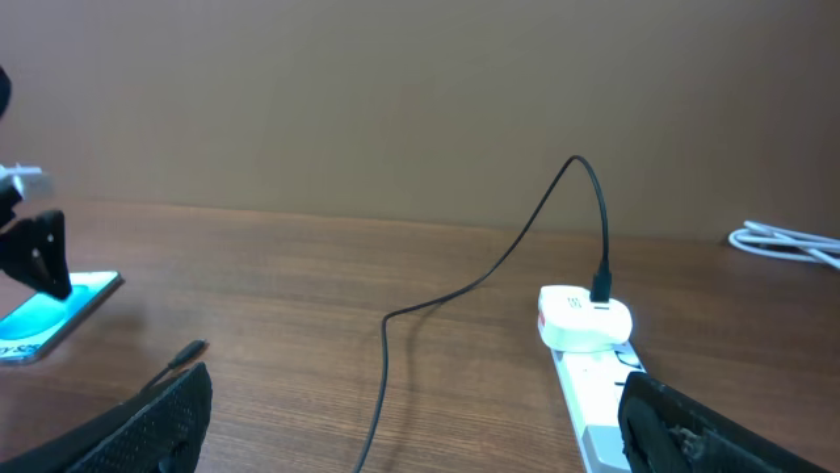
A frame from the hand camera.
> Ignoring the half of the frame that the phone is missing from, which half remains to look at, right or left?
Left
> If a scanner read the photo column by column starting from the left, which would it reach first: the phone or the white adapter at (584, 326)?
The phone
